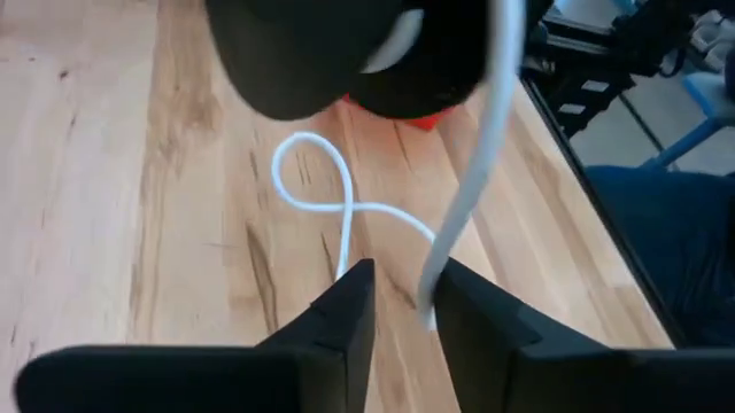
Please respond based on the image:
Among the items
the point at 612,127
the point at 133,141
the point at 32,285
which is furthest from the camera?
the point at 612,127

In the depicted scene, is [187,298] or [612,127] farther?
[612,127]

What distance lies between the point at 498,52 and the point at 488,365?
0.056 meters

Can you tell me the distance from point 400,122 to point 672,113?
7.902 ft

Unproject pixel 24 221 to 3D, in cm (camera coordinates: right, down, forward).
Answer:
(-17.1, 0.6, 18.2)

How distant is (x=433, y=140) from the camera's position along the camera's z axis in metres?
0.317

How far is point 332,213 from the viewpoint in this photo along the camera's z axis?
0.245 m

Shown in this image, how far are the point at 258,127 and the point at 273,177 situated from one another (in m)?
0.043

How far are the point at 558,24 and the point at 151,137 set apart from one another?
48.8 centimetres

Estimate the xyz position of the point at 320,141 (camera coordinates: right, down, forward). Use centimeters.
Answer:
(-3.6, -5.0, 27.3)

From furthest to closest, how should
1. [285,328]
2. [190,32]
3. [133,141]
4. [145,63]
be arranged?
[190,32], [145,63], [133,141], [285,328]

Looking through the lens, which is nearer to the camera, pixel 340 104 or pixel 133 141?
pixel 133 141

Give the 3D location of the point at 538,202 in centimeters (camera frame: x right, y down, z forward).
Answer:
(14.4, -0.6, 31.8)

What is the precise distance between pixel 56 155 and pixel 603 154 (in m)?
1.798

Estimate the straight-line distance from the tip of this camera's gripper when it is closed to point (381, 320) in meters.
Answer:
0.117

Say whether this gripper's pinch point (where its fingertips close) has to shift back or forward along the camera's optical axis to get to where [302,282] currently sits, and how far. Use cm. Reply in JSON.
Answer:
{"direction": "forward", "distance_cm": 10.4}

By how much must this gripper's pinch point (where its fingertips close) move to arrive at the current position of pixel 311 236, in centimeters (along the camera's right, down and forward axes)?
(-4.6, -0.2, 12.1)

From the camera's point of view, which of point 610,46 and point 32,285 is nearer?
point 32,285

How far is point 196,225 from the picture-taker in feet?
0.690

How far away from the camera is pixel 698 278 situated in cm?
59.0

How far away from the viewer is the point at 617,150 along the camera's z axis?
1613 millimetres

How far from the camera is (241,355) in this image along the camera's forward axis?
0.034m

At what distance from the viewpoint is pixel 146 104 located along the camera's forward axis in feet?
0.791

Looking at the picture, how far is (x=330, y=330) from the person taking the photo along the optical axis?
63 millimetres

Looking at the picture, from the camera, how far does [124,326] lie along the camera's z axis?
6.82 inches

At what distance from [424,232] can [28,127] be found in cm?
24.5

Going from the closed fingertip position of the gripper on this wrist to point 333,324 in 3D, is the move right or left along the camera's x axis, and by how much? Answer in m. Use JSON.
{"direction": "left", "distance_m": 0.017}
